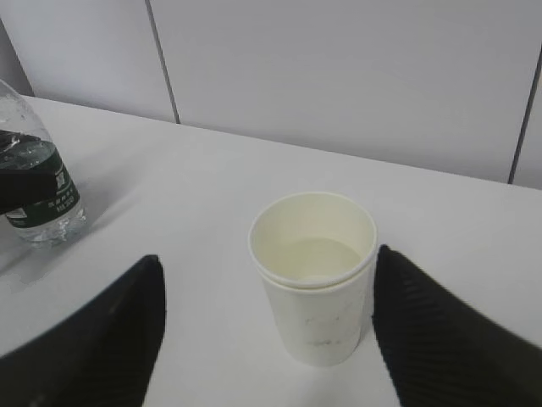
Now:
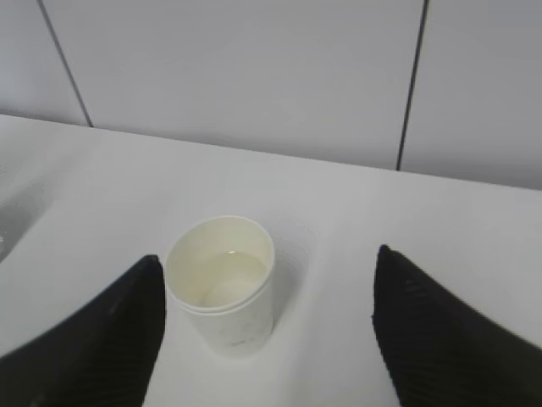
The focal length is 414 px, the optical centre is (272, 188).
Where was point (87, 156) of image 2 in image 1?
[172, 148]
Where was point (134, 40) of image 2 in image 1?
[232, 33]
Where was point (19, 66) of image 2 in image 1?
[122, 62]
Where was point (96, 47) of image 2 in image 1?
[196, 41]
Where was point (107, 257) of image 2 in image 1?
[180, 239]
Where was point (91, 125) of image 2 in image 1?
[178, 121]
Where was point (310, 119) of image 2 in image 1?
[408, 120]
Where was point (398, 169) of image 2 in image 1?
[510, 182]
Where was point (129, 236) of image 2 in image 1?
[204, 223]
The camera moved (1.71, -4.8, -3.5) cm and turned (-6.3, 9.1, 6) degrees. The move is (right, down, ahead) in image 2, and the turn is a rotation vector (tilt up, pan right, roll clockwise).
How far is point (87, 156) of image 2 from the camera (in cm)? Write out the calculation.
In image 1: (172, 148)
Lens distortion: small
With the camera's turn undone = (172, 148) rotated by (6.3, -9.1, -6) degrees = (90, 113)
Parallax in y = 113 − 156 = -43 px
Pixels from centre = 113 − 188 = -75 px
Depth = (focal length × move down − pixels from centre × move ahead) ÷ parallax = (414 × (-4.8) − (-75) × (-3.5)) ÷ (-43) = (-1987.2 − 262.5) ÷ (-43) = -2249.7 ÷ (-43) = 52.3 cm
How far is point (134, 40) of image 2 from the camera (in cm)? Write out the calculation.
In image 1: (232, 33)
Lens distortion: small
With the camera's turn undone = (232, 33) rotated by (6.3, -9.1, -6) degrees = (140, -18)
Parallax in y = -18 − 40 = -58 px
Pixels from centre = -18 − 188 = -206 px
Depth = (focal length × move down − pixels from centre × move ahead) ÷ parallax = (414 × (-4.8) − (-206) × (-3.5)) ÷ (-58) = (-1987.2 − 721) ÷ (-58) = -2708.2 ÷ (-58) = 46.7 cm
